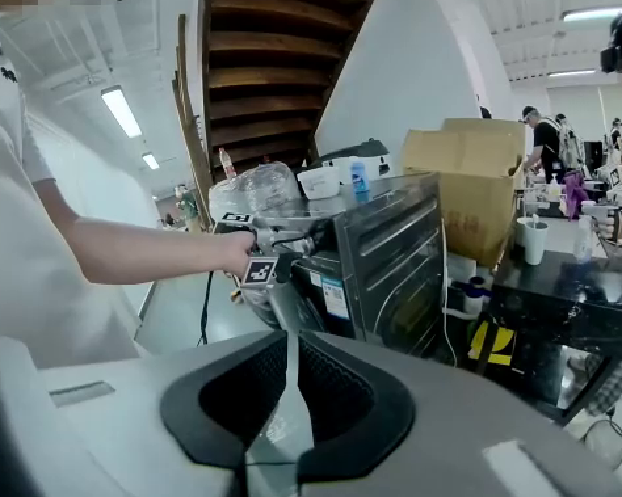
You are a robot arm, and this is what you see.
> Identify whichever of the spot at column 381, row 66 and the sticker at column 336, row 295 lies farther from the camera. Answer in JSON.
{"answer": "spot at column 381, row 66"}
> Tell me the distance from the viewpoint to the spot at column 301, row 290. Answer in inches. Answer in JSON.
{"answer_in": 21.8}
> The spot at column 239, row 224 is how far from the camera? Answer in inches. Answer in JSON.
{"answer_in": 13.8}
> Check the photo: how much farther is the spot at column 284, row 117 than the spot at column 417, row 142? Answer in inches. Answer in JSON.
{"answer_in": 35.4}
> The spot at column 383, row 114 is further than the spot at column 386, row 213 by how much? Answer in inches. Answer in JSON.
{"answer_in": 38.9}
